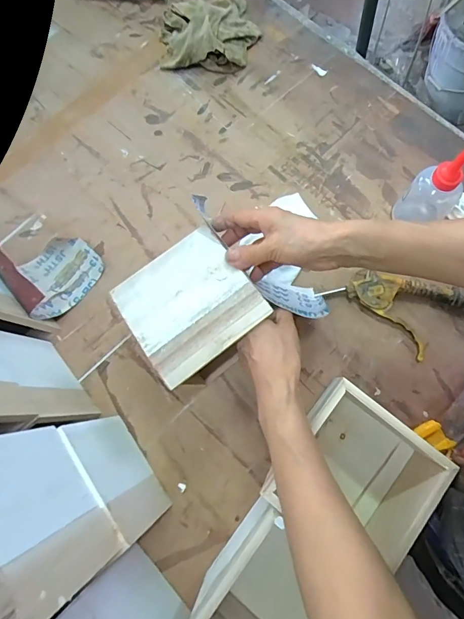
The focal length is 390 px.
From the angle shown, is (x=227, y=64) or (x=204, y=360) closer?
(x=204, y=360)

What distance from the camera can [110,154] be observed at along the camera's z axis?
57.2 centimetres

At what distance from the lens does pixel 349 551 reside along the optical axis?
247 millimetres

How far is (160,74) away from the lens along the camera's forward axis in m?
0.59

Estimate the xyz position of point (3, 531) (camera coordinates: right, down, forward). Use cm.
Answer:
(-13.2, 12.8, 26.7)

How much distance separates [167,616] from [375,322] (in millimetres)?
367

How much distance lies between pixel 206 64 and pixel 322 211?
304 millimetres

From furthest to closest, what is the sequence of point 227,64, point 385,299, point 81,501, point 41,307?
1. point 227,64
2. point 41,307
3. point 385,299
4. point 81,501

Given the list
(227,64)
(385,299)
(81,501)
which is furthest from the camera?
(227,64)

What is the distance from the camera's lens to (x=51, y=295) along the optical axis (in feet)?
1.75

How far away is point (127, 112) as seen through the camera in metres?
0.58

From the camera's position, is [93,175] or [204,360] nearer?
[204,360]

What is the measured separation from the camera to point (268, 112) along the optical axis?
1.795 feet

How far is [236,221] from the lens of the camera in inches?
15.30

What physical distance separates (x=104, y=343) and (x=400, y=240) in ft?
1.24

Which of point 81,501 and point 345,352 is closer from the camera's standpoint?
point 81,501

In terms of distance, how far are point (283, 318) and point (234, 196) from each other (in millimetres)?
227

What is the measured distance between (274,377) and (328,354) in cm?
15.8

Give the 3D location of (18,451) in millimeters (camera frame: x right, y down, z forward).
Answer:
(-150, 98, 316)

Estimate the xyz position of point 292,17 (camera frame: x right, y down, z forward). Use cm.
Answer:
(10.0, -48.6, 58.1)

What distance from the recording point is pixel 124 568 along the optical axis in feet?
1.38

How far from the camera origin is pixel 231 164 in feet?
1.77

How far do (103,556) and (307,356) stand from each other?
0.878 ft
